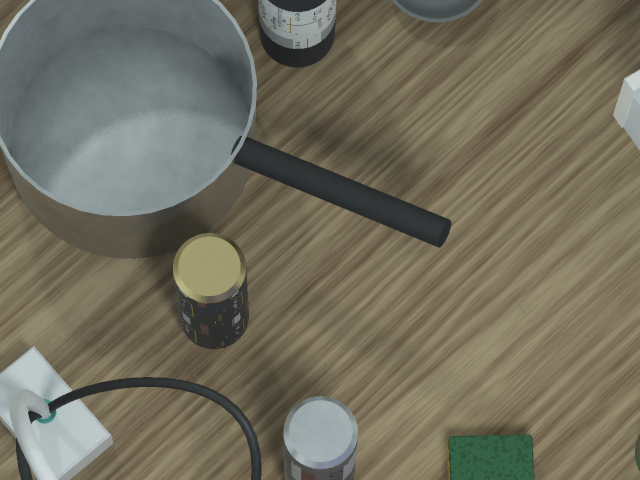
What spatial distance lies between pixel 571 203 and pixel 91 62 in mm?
393

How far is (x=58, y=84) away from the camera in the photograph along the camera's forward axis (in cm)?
218.2

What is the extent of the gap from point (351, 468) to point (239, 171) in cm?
24.7

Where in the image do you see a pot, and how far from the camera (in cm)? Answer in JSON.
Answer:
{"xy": [149, 127], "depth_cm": 217.2}

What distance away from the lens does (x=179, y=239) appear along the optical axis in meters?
2.122

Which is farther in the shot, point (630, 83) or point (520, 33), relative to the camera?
point (520, 33)

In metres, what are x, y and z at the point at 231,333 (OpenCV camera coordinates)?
(-0.067, 0.070, 2.089)

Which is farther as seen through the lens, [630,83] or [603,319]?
[603,319]

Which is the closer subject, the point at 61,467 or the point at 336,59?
the point at 61,467

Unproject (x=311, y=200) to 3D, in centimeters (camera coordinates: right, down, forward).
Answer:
(-0.7, -3.1, 215.9)

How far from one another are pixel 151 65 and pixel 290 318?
0.233 metres

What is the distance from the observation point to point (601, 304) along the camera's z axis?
7.005 feet

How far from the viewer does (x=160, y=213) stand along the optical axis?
2042mm

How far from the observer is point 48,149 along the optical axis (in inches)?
85.26

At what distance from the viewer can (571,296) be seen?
2137 millimetres

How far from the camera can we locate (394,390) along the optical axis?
2113 mm

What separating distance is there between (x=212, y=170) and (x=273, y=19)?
0.133 m

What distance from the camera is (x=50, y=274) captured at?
213.9 centimetres
